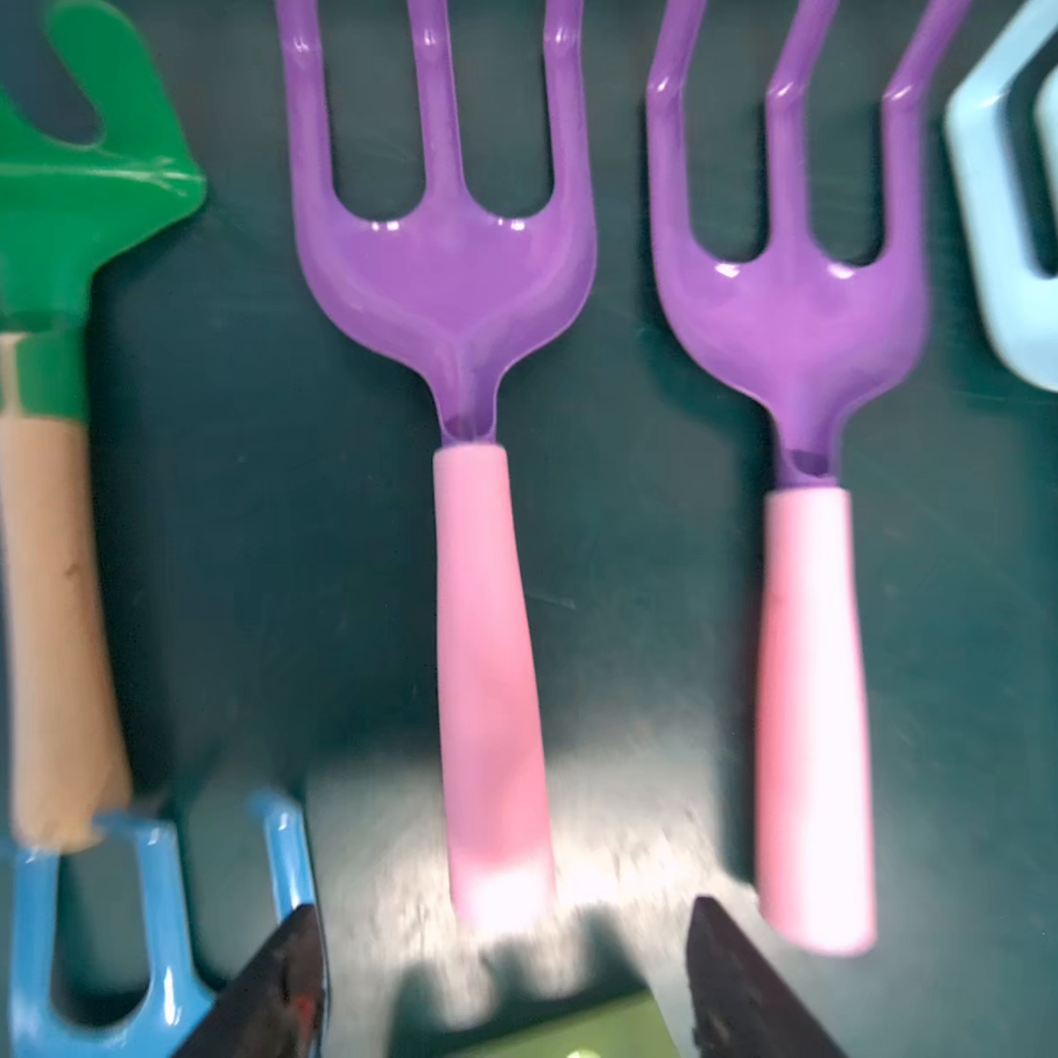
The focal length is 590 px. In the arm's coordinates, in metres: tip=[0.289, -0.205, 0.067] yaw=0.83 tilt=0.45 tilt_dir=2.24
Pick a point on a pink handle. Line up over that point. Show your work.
Pink handle: pixel (495, 696)
Where the gripper would land: (496, 787)
Gap right in the image ≈ -0.001 m
Gap up in the image ≈ 0.020 m
Image right, in the arm's axes = (cos(yaw), sin(yaw)) = (cos(0.83), sin(0.83)) = (0.675, 0.738)
Image up, in the arm's axes = (-sin(yaw), cos(yaw)) = (-0.738, 0.675)
Move = gap right · image right + gap up · image up = -0.001 · (0.675, 0.738) + 0.020 · (-0.738, 0.675) = (-0.015, 0.013) m
New position = tip + move = (0.289, -0.205) + (-0.015, 0.013) = (0.274, -0.192) m
Distance to move = √((-0.015)² + 0.013²) = 0.01985 m
Already lined up (within 0.02 m)? 0.01985 < 0.02, so yes
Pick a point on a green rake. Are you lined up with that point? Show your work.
Green rake: pixel (34, 211)
Where the gripper would land: (496, 787)
Gap right in the image ≈ -0.099 m
Gap up in the image ≈ 0.121 m
Image right, in the arm's axes = (cos(yaw), sin(yaw)) = (cos(0.83), sin(0.83)) = (0.675, 0.738)
Image up, in the arm's axes = (-sin(yaw), cos(yaw)) = (-0.738, 0.675)
Move = gap right · image right + gap up · image up = -0.099 · (0.675, 0.738) + 0.121 · (-0.738, 0.675) = (-0.156, 0.009) m
New position = tip + move = (0.289, -0.205) + (-0.156, 0.009) = (0.133, -0.196) m
Distance to move = √((-0.156)² + 0.009²) = 0.156 m
Lined up (within 0.02 m)? 0.156 ≥ 0.02, so no
